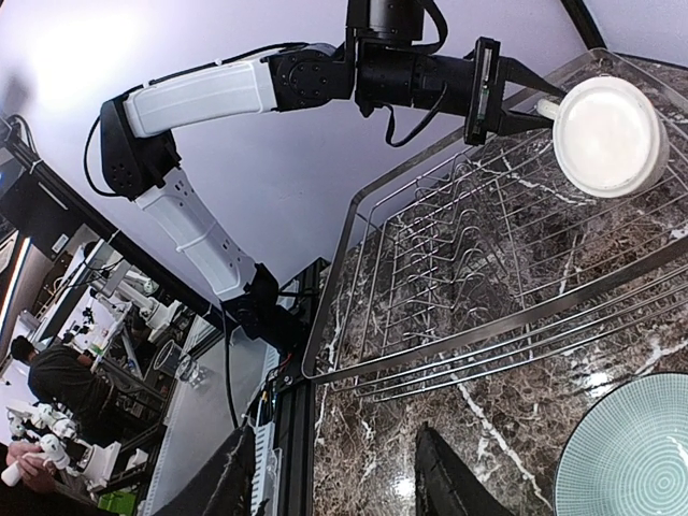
If the gripper pulled the cream mug at 607,133 sideways toward itself, which way would the cream mug at 607,133 slide, right or left, from the camera's view? Left.
Which sideways direction, left or right, would bring the gripper nearer to the cream mug at 607,133 as the camera sees it? Right.
If this image were displayed mirrored, would the part of the rack at 452,259 show up on the left or right half? Left.
